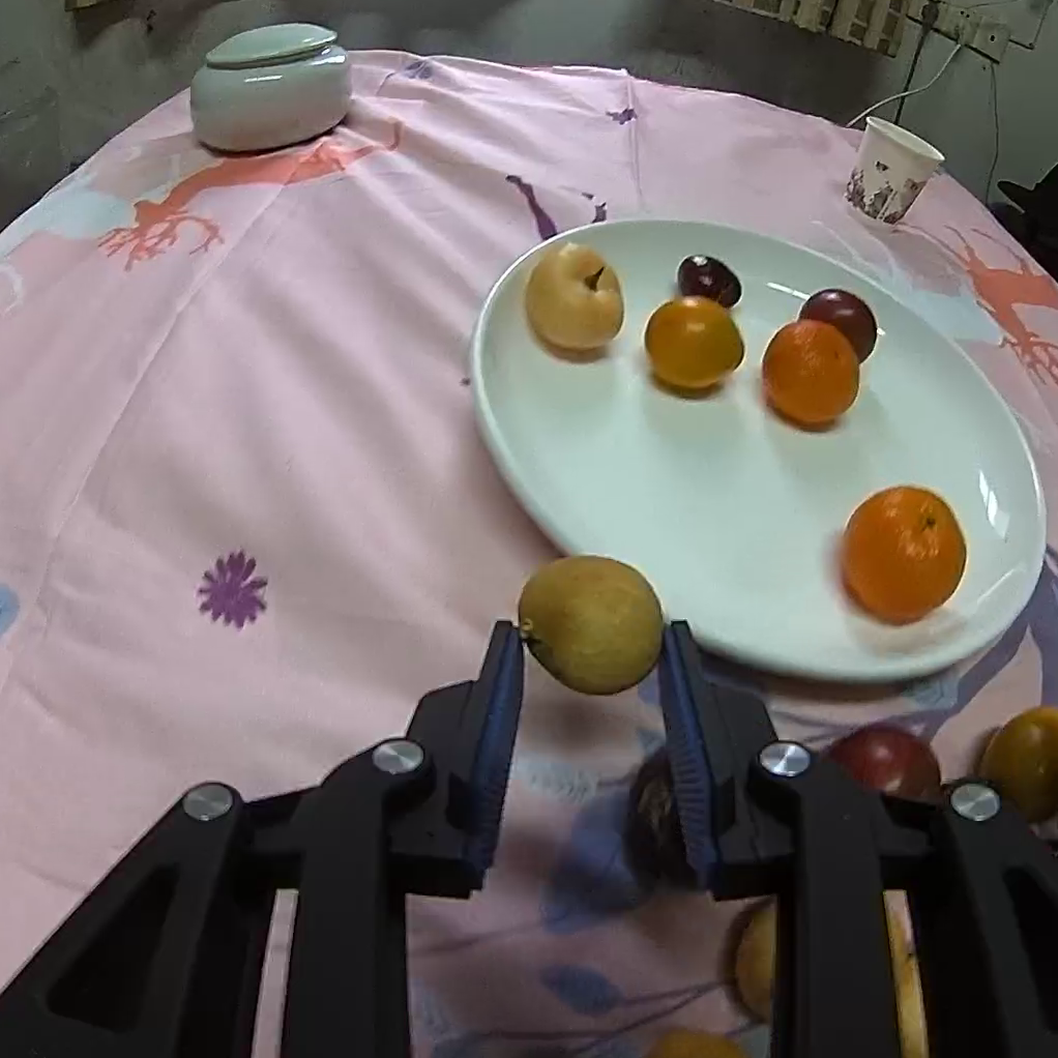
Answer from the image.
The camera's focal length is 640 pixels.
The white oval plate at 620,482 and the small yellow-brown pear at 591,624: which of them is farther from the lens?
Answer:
the white oval plate
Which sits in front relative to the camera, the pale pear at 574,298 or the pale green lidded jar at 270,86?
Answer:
the pale pear
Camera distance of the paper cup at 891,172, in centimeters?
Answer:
42.1 cm
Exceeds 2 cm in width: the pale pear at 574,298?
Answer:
yes
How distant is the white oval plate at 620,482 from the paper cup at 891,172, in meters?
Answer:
0.384 m
